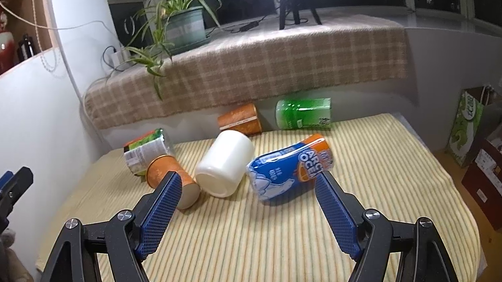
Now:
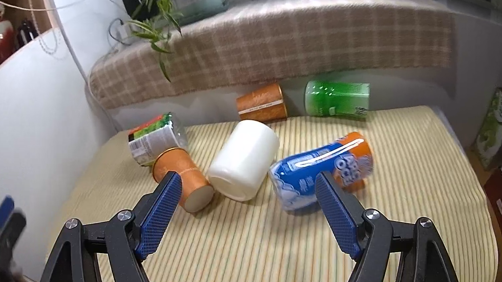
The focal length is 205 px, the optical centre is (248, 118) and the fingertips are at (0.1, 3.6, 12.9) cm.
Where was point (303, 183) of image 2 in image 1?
[272, 173]
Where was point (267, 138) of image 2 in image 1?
[245, 143]
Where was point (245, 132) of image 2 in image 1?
[227, 137]
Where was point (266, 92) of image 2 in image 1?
[243, 110]
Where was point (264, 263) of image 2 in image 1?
[246, 247]
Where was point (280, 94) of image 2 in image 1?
[254, 111]
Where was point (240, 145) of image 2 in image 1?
[223, 149]
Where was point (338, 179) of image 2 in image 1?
[302, 170]
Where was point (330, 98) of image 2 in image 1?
[297, 112]
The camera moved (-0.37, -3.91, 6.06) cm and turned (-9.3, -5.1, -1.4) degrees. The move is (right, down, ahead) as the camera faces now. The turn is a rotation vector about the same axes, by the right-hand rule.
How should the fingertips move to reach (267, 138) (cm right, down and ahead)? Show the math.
Same point in image 1: (245, 143)
Lens distortion: small
Without the rotation = (245, 143) rotated by (9.3, 5.1, 1.4) degrees = (263, 110)
Shift in y = 110 − 138 = -28 px
Pixels from centre = 110 − 118 = -8 px
Depth = (focal length × move down − pixels from centre × move ahead) / shift = (205 × (-3.91) − (-8) × 6.06) / (-28) = (-801.55 − (-48.48)) / (-28) = -753.07 / (-28) = 26.9 cm
Right of the camera = (x − centre x) × depth / focal length = (267 − 248) × 26.9 / 205 = 2.5 cm
Down from the camera = (y − centre y) × depth / focal length = (138 − 118) × 26.9 / 205 = 2.6 cm
Offset = (right, down, depth) − fingertips = (2.5, 2.6, 26.9) − (0.1, 3.6, 12.9) = (2.4, -1.0, 14.0) cm
Would closing now pinch that exact spot? no
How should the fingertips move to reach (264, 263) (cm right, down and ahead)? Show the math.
Same point in image 1: (246, 247)
Lens distortion: too large to triangulate
Estimated depth ≈ 19.1 cm
Right of the camera ≈ 1.9 cm
Down from the camera ≈ 16.6 cm
Offset = (right, down, depth) − fingertips = (1.9, 16.6, 19.1) − (0.1, 3.6, 12.9) = (1.8, 13.0, 6.2) cm
Would closing now pinch that exact spot? no
